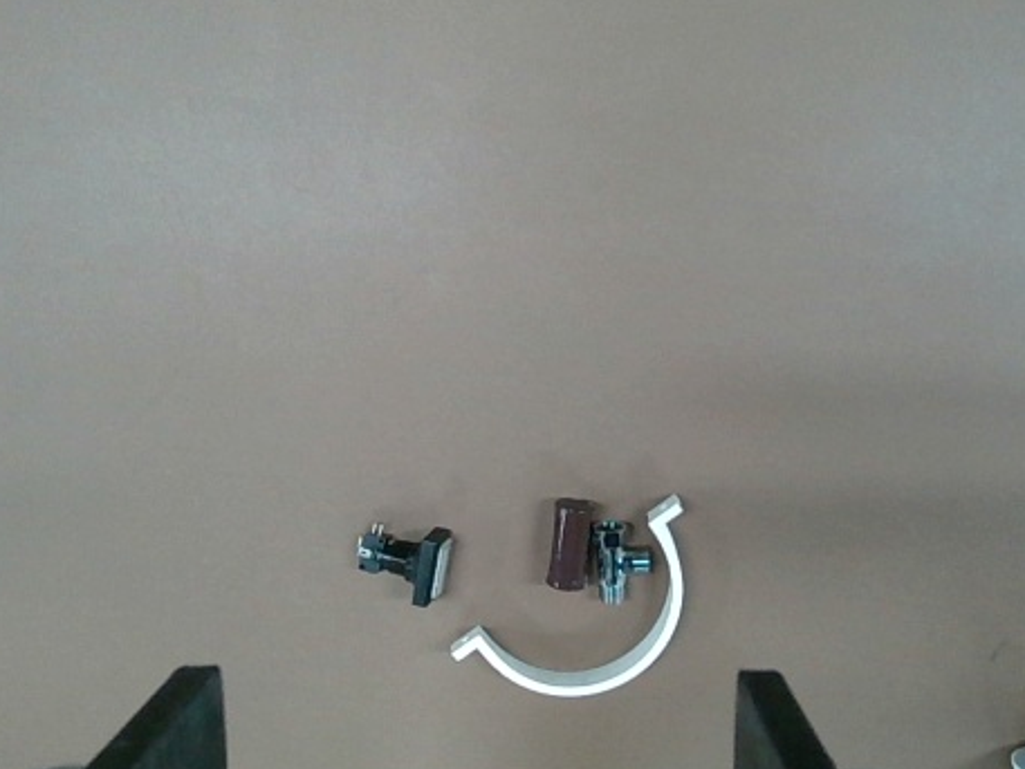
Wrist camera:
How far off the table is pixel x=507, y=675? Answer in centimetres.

Relative to the table, the height of pixel x=507, y=675 is 2.0 centimeters.

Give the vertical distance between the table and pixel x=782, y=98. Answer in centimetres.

Pixel x=782, y=98 is 0.0 centimeters above the table.

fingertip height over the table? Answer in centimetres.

The tool tip's height over the table is 46.0 centimeters.

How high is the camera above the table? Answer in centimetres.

The camera is 61.3 centimeters above the table.

